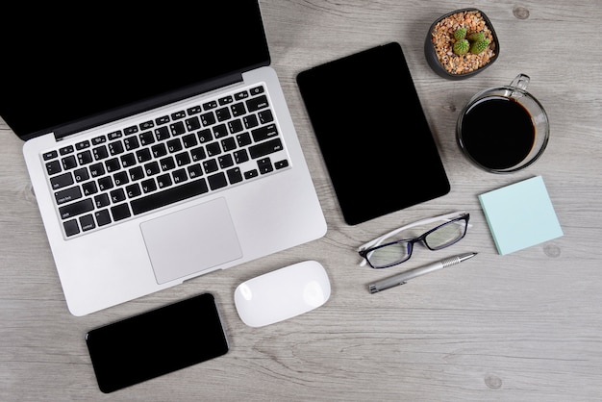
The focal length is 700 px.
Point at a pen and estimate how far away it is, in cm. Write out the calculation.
Location: (418, 272)
Endpoints: (369, 288), (476, 253)
Apparent size = √((476 − 369)² + (288 − 253)²) = 113 px
Real size ≈ 13.3 cm
Depth = focal length × real size / apparent size = 700 × 13.3 / 113 = 82.4 cm
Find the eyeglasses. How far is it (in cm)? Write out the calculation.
Location: (407, 244)
Endpoints: (360, 263), (469, 217)
Apparent size = √((469 − 360)² + (263 − 217)²) = 118 px
Real size ≈ 14.3 cm
Depth = focal length × real size / apparent size = 700 × 14.3 / 118 = 84.8 cm
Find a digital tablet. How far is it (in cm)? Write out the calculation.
Location: (372, 133)
Endpoints: (345, 58), (401, 208)
Apparent size = √((401 − 345)² + (208 − 58)²) = 160 px
Real size ≈ 19.0 cm
Depth = focal length × real size / apparent size = 700 × 19.0 / 160 = 83.1 cm
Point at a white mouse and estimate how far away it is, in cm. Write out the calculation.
Location: (282, 293)
Endpoints: (237, 310), (327, 278)
Apparent size = √((327 − 237)² + (310 − 278)²) = 96 px
Real size ≈ 11.2 cm
Depth = focal length × real size / apparent size = 700 × 11.2 / 96 = 81.7 cm
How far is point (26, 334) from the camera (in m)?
0.825
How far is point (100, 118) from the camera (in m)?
0.808
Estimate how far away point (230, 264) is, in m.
0.818
